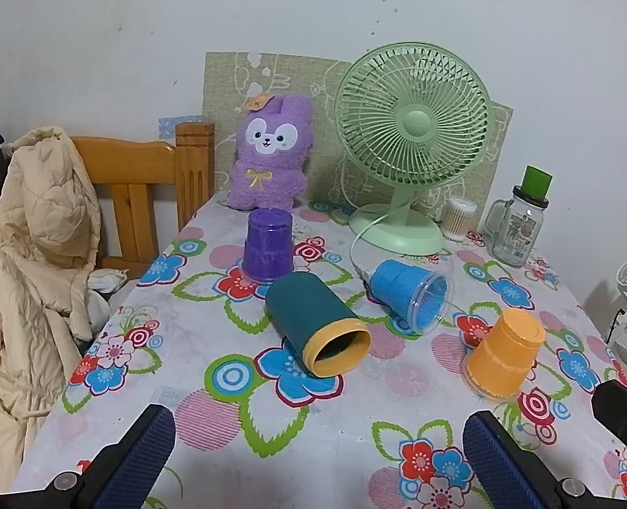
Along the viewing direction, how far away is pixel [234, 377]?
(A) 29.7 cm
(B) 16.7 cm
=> (A)
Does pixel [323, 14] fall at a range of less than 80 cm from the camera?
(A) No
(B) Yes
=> (B)
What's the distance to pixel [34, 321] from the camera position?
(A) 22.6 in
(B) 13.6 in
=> (B)
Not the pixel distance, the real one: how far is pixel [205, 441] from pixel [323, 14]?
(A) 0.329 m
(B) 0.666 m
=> (B)
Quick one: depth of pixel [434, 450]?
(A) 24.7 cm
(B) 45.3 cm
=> (A)
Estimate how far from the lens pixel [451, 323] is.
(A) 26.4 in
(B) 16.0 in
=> (B)
